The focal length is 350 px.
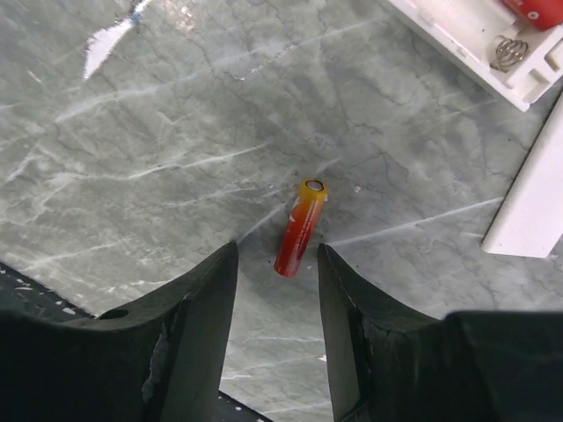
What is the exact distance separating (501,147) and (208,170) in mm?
107

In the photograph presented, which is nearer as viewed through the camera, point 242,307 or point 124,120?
point 124,120

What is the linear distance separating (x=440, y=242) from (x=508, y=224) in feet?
0.086

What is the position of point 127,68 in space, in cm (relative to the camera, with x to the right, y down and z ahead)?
(-5.1, -4.5, 11.1)

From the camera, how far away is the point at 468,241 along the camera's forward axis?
0.146 metres

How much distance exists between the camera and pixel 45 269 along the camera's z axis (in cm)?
16.1

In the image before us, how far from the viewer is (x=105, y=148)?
0.413 feet

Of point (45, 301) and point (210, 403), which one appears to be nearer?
point (210, 403)

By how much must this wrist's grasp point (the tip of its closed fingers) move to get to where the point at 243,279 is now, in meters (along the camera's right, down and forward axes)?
(-0.015, 0.014, 0.011)

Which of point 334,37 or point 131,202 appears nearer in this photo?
point 334,37

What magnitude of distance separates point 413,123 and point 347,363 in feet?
0.275

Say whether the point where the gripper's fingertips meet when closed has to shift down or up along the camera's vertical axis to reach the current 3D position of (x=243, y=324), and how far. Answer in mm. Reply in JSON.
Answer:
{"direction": "down", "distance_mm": 41}

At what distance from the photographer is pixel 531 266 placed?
153 millimetres

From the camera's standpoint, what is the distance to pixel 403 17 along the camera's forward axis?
86mm

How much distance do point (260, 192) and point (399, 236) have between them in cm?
6.1

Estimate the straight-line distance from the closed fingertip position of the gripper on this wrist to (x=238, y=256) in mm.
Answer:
17

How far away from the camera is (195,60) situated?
4.29 inches

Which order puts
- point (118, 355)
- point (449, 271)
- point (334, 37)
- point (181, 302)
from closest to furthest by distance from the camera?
1. point (118, 355)
2. point (181, 302)
3. point (334, 37)
4. point (449, 271)

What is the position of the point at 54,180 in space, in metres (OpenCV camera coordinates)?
(-0.091, -0.011, 0.134)

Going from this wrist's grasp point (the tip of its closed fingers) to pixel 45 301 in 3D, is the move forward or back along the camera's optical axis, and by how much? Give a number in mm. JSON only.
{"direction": "forward", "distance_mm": 21}

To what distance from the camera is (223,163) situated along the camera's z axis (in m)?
0.129

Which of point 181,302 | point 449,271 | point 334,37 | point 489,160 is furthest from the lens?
point 449,271

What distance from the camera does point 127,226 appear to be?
146 mm

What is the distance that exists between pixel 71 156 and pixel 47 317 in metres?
0.101

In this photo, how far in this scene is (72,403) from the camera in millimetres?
44

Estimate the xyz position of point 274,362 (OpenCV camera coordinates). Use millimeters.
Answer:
(-7, 87, 196)

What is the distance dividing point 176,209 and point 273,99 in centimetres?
6.0
